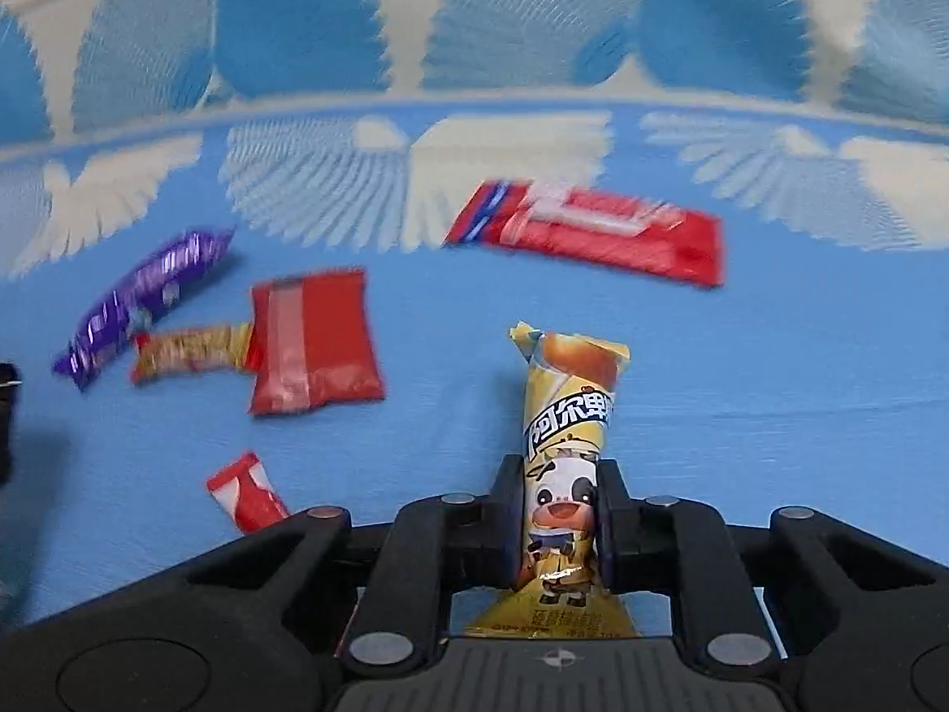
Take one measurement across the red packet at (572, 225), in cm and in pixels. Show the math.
Actual span ≈ 13.9 cm
Edge pixels: (465, 208), (720, 249)
Span in the image = √((720 - 465)² + (249 - 208)²) = 258 px
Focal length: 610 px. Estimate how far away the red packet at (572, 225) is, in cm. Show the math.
Distance from the camera = focal length · actual span / span in the image = 610 · 13.9 / 258 = 32.9 cm
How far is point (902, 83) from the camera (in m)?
0.393
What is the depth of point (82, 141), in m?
0.365
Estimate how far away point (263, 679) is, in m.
0.047
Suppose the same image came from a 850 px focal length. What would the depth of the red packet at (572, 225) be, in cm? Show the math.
Distance from the camera = focal length · actual span / span in the image = 850 · 13.9 / 258 = 45.8 cm
